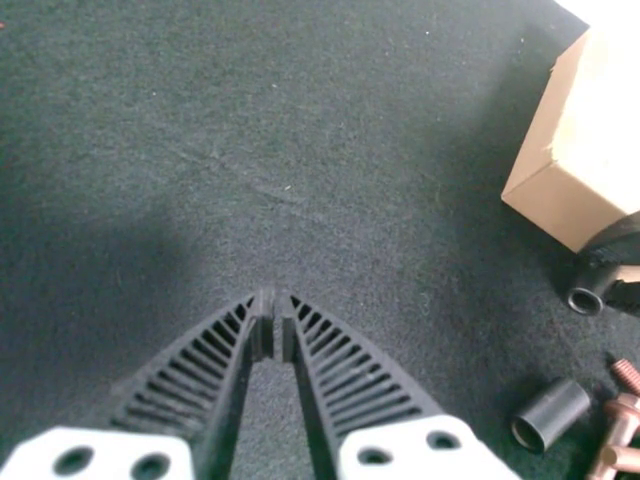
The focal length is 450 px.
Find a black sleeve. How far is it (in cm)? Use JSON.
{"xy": [549, 415], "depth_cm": 18.5}
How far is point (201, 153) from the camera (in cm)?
19.7
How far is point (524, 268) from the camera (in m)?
0.225
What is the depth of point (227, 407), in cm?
8.9
